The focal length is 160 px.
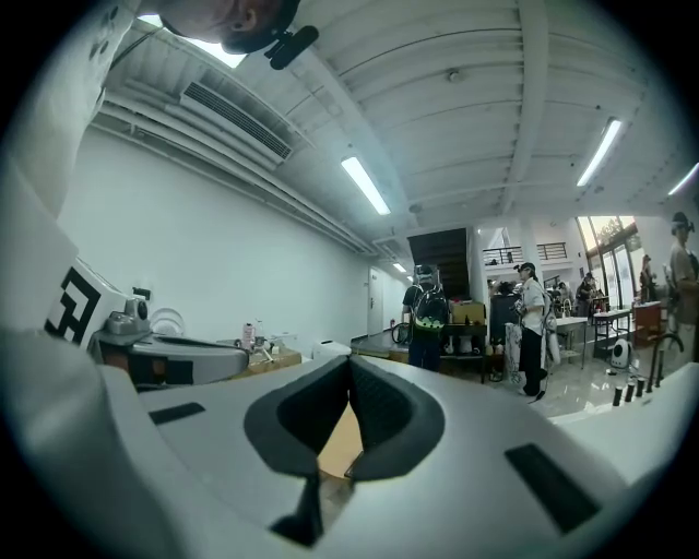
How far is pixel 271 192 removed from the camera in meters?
1.881

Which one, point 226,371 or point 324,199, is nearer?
point 226,371

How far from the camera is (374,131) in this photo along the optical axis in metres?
1.304

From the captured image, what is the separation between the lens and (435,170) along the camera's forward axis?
1811mm

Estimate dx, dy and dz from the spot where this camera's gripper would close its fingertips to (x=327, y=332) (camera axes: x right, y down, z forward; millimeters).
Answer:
(-365, 953, 2835)

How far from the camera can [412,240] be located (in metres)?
3.546

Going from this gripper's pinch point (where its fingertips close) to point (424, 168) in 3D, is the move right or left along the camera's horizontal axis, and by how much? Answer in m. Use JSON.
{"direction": "right", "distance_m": 1.009}

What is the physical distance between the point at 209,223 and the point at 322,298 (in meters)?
2.075

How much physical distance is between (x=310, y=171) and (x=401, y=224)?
6.885 ft

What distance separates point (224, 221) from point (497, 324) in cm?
427.4

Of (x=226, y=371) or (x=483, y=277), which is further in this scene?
(x=483, y=277)

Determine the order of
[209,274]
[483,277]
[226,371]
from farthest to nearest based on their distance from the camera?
[483,277] → [209,274] → [226,371]

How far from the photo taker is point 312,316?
2677 millimetres

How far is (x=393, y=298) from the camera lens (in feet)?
21.186

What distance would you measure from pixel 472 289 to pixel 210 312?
4745 millimetres

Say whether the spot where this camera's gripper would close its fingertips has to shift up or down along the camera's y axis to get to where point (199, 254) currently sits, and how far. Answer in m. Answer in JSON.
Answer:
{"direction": "up", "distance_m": 0.292}

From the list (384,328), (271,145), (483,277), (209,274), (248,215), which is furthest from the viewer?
(384,328)

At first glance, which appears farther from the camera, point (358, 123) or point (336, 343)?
point (336, 343)

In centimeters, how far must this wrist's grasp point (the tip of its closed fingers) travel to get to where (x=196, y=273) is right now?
196.1

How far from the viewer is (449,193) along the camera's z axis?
194.1 cm

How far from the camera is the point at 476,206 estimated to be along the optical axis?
2402 millimetres

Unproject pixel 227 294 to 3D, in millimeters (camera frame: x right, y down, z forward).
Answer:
(-1328, 182, 1598)

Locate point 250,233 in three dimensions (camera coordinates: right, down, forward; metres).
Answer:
(-1.229, -0.571, 1.890)

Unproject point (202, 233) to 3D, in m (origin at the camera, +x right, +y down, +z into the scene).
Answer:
(-1.543, -0.479, 1.398)

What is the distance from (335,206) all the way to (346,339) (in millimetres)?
2692

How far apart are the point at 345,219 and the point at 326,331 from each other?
219.2cm

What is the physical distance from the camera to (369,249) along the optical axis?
388.4 cm
